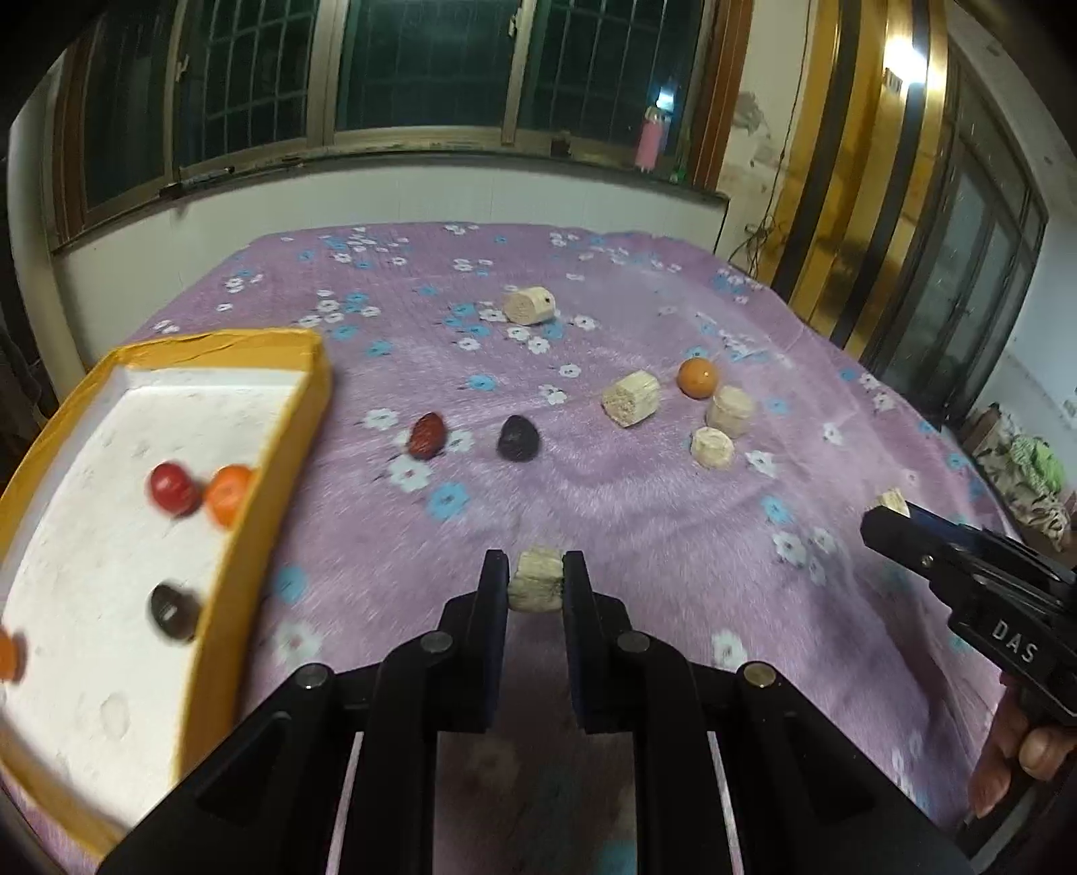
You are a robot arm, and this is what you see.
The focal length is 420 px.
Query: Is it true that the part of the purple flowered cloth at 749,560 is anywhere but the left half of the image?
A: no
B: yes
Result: B
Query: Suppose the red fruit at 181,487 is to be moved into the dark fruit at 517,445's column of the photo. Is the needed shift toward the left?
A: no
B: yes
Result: A
